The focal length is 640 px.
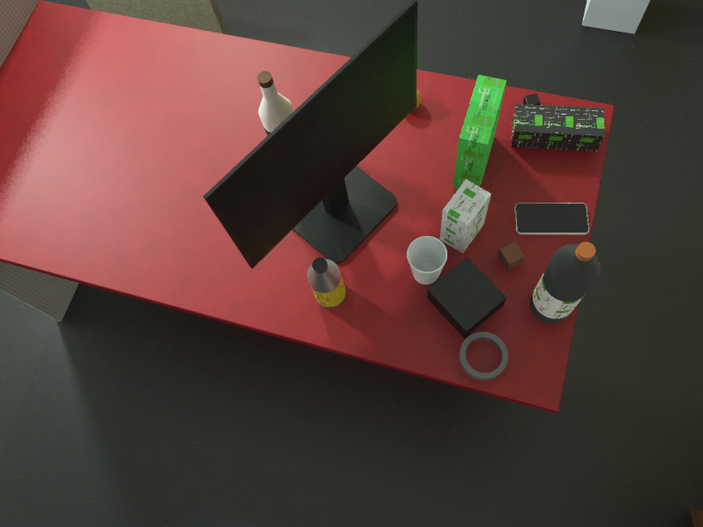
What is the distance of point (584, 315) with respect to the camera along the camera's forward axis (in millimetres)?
2141

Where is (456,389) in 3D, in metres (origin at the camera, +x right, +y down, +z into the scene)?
(0.344, 0.415, 2.089)

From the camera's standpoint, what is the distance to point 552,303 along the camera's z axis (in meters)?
1.253

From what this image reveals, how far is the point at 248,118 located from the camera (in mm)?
1625

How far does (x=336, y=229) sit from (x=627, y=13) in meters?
1.703

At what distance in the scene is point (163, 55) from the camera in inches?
67.83

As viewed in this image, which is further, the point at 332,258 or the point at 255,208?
the point at 332,258

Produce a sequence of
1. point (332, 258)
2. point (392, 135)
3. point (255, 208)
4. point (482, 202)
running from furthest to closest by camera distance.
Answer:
point (392, 135) → point (332, 258) → point (482, 202) → point (255, 208)

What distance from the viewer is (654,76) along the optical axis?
245.1cm

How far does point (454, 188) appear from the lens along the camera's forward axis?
1.497 metres

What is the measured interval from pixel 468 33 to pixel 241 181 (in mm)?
1860

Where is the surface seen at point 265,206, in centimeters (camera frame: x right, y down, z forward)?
(-15.9, -10.6, 118.4)

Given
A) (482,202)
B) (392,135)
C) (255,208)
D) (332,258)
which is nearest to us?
(255,208)

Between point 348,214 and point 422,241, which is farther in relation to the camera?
point 348,214

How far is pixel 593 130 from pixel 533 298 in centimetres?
42.3

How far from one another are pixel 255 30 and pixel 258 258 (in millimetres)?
1729

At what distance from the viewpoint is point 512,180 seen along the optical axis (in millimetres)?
1495

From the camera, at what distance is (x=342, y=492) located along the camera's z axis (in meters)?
2.007

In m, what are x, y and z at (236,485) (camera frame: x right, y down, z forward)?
(-0.368, 0.712, 2.043)

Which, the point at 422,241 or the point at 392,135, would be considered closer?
the point at 422,241

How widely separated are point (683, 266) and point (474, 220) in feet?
3.980

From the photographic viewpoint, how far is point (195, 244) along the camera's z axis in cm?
150.9

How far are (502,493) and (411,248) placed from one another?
3.342 feet
